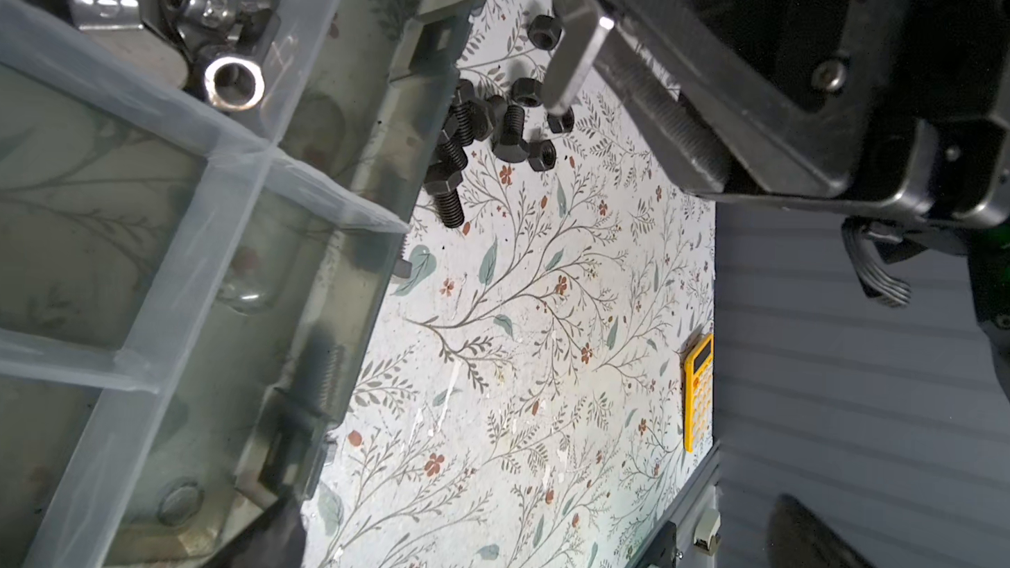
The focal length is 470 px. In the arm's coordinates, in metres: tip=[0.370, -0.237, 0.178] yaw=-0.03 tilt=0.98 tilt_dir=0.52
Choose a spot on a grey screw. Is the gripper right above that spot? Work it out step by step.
Grey screw: pixel (832, 73)
Going straight down, the gripper lands at: (220, 386)
Offset right in the picture ≈ 0.060 m
Offset up in the picture ≈ 0.092 m
Picture right, in the arm's axes = (cos(yaw), sin(yaw)) = (cos(-0.03), sin(-0.03)) = (1.000, -0.030)
Picture up, in the arm's axes = (-sin(yaw), cos(yaw)) = (0.030, 1.000)
Move = offset right × picture right + offset up × picture up = 0.060 × (1.000, -0.030) + 0.092 × (0.030, 1.000) = (0.063, 0.090) m
Target = tip + move = (0.370, -0.237) + (0.063, 0.090) = (0.433, -0.147) m
Length of the move = √(0.063² + 0.090²) = 0.110 m
Lined up (within 0.02 m)? 0.110 ≥ 0.02, so no
